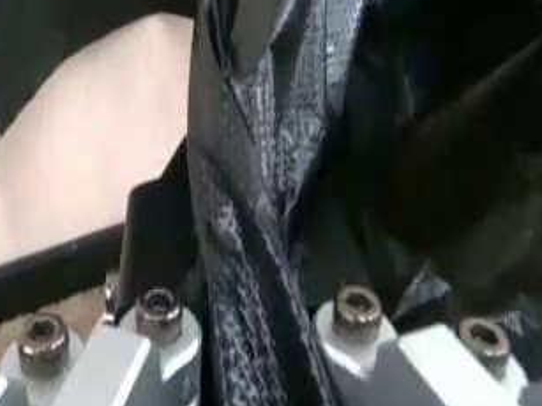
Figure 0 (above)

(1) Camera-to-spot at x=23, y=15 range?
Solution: approx. 33.1 centimetres
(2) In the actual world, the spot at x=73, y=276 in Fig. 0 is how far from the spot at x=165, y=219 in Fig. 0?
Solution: approx. 45.8 centimetres
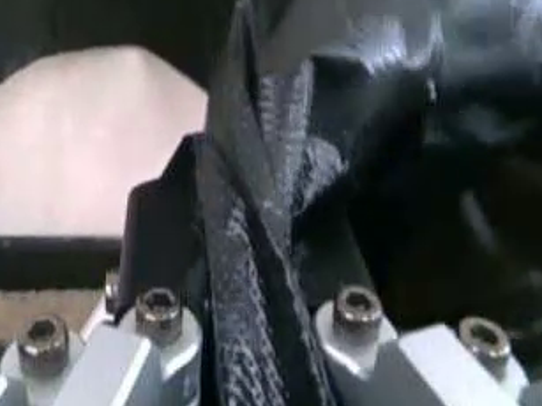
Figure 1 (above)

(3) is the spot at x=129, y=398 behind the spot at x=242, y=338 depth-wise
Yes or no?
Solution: no
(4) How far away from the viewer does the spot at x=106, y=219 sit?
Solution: approx. 54.0 centimetres
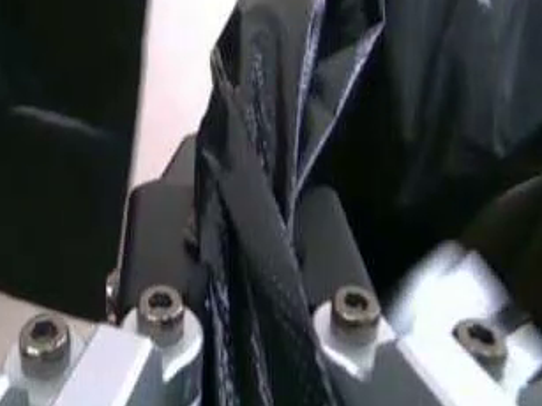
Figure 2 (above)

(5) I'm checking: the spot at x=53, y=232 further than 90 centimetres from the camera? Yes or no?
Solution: no
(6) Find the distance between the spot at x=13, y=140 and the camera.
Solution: approx. 38.0 centimetres
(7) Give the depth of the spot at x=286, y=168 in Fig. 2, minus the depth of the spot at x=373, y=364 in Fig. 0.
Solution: 2.7 centimetres
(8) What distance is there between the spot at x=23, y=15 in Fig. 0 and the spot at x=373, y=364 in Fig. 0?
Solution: approx. 31.1 centimetres
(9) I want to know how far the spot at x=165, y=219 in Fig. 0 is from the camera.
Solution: approx. 11.0 centimetres
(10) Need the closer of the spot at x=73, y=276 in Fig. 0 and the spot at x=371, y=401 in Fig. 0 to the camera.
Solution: the spot at x=371, y=401 in Fig. 0
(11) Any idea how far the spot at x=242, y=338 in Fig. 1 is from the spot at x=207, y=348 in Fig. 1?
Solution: approx. 0.7 centimetres
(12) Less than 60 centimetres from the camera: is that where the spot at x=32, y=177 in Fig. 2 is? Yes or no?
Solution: yes
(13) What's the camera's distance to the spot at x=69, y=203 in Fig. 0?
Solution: approx. 49.7 centimetres
